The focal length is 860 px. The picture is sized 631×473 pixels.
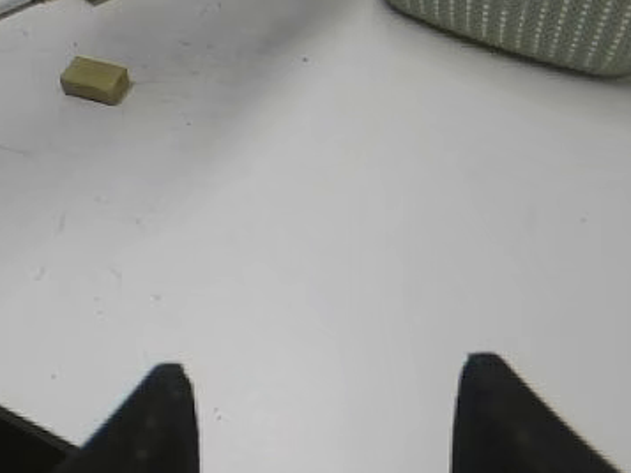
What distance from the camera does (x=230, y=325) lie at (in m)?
0.405

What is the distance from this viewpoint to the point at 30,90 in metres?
0.510

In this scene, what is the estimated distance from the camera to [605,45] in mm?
484

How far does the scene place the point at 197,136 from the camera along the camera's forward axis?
0.483 m

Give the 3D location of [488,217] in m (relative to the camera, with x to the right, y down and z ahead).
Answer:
(0.089, -0.010, 0.444)

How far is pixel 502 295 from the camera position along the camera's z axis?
41.3 cm

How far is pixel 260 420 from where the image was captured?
374 mm

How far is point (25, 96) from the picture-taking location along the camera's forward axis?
507 mm

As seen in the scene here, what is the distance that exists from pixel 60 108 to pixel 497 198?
0.250m

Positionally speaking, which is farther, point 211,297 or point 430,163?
point 430,163

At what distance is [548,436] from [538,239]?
13.80 inches

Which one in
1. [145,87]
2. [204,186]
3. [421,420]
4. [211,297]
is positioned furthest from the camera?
[145,87]

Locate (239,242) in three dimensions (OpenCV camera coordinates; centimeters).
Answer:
(-3.8, 0.3, 43.6)

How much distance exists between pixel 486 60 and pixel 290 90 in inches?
4.73

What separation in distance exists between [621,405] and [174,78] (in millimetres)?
307

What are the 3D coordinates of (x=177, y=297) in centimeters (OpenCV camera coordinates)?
(-6.6, 2.9, 41.6)

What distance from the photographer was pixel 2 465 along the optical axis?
109.9 centimetres

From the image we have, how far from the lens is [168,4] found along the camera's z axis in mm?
559

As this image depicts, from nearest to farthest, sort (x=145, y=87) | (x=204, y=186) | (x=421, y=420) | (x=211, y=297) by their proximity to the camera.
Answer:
(x=421, y=420), (x=211, y=297), (x=204, y=186), (x=145, y=87)

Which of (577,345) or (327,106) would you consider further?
(327,106)

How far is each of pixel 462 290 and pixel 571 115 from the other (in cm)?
14.2

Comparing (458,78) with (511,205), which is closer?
(511,205)

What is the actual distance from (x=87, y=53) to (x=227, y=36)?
8.4 cm
